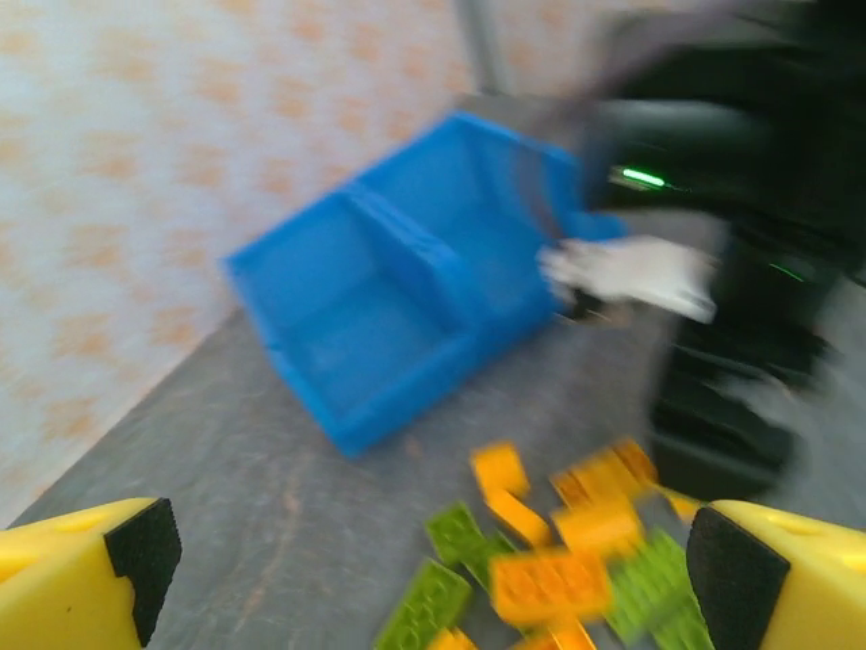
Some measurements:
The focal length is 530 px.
Answer up or down. In the frame, which way is the small orange block located at [497, 466] from the orange lego located at [543, 588]?
Up.
If the fingers spread to 2 inches, is the green brick located at [455, 534] too wide for them? Yes or no?
No.
Compared with 3 inches, is the orange lego located at [543, 588] wider? Yes or no?
No.
